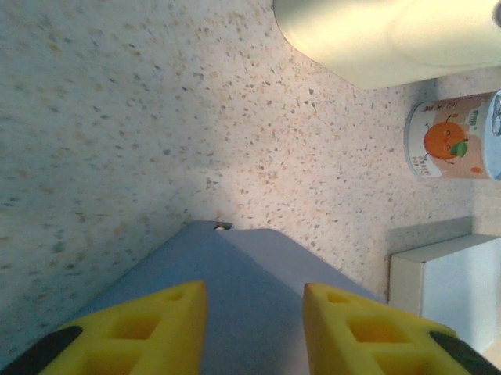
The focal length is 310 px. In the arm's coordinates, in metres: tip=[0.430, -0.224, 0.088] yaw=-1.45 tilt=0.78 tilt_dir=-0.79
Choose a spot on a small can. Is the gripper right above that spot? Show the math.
Small can: pixel (452, 134)
Where the gripper would land: (227, 285)
Gap right in the picture ≈ 0.225 m
Gap up in the picture ≈ 0.073 m
Picture right, in the arm's axes = (cos(yaw), sin(yaw)) = (cos(-1.45), sin(-1.45)) = (0.121, -0.993)
Picture up, in the arm's axes = (-sin(yaw), cos(yaw)) = (0.993, 0.121)
Move = gap right × picture right + gap up × picture up = 0.225 × (0.121, -0.993) + 0.073 × (0.993, 0.121) = (0.100, -0.215) m
Target = tip + move = (0.430, -0.224) + (0.100, -0.215) = (0.530, -0.439) m
Length of the move = √(0.100² + (-0.215)²) = 0.237 m
Lined up (within 0.02 m)? 0.237 ≥ 0.02, so no
